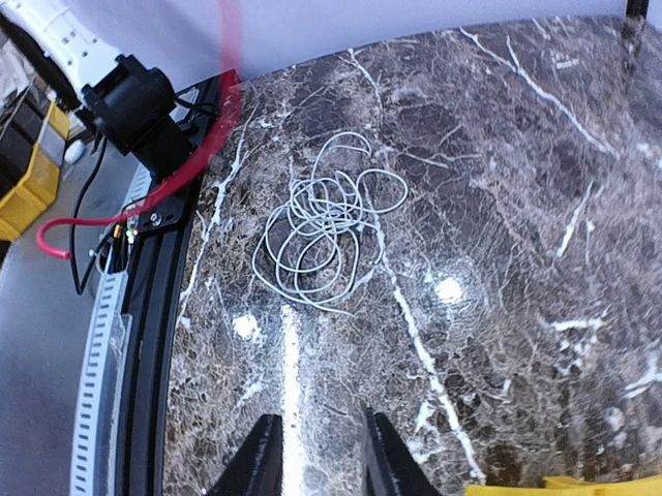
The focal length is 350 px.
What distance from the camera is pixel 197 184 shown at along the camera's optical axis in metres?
0.386

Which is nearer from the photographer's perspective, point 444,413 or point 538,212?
point 444,413

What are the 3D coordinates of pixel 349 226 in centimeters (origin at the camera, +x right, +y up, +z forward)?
(2.2, 1.8, 29.0)

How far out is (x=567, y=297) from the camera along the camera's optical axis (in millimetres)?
204

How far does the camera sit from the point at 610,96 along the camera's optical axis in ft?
0.891

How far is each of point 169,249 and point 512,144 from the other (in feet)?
1.155

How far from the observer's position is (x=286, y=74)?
457 mm

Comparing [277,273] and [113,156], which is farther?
[113,156]

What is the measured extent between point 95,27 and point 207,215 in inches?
16.51

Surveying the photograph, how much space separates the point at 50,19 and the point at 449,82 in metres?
0.441

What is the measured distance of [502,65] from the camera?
0.341 metres

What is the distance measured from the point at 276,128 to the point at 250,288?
20.1 cm

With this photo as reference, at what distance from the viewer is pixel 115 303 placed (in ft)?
1.084

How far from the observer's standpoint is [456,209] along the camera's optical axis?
267mm

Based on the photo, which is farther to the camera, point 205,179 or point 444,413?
point 205,179

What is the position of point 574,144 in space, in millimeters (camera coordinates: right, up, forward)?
(233, 97, 260)

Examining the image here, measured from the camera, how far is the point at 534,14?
395 millimetres
